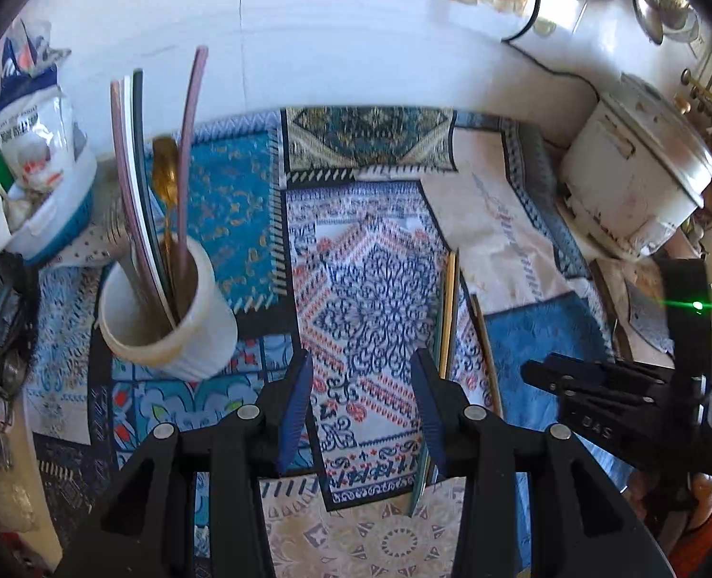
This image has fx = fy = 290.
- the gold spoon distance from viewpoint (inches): 6
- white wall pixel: <314, 38>
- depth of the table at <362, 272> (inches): 11
